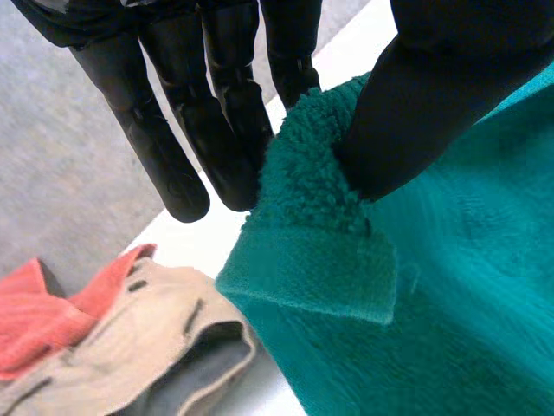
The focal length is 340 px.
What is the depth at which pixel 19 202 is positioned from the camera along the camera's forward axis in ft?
1.79

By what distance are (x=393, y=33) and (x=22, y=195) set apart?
25.00 inches

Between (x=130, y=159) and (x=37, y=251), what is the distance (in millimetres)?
218

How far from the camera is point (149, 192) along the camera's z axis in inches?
24.94

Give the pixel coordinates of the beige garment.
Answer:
(131,347)

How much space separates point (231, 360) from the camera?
0.18 m

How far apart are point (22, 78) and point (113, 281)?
0.36 meters

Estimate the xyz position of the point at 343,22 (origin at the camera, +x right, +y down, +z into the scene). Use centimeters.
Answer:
(14.4, -41.5, 74.2)

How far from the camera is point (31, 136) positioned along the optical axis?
533mm

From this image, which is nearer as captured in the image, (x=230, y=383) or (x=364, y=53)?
(x=230, y=383)

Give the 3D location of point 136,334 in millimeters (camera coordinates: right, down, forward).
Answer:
(-99, 87, 237)

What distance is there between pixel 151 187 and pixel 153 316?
0.44 metres

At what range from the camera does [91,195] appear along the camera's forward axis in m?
0.59

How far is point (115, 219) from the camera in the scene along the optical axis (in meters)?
0.62

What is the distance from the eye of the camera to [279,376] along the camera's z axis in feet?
0.70

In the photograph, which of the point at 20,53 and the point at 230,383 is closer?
the point at 230,383

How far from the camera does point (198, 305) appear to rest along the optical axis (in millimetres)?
221

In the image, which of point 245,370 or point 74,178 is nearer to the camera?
point 245,370
